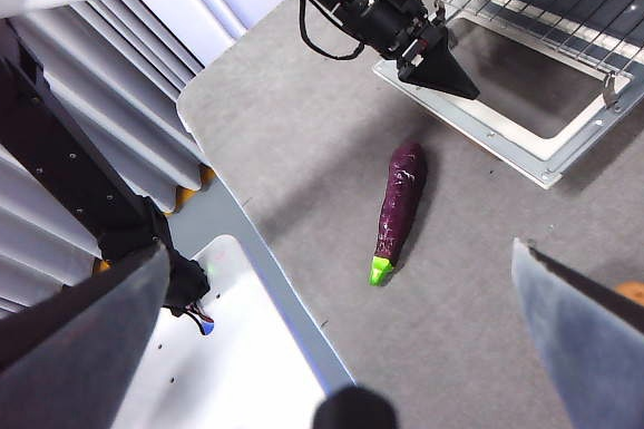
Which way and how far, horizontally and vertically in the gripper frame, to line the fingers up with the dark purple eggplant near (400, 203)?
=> 59 millimetres to the right and 171 millimetres down.
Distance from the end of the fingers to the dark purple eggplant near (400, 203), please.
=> ~419 millimetres.
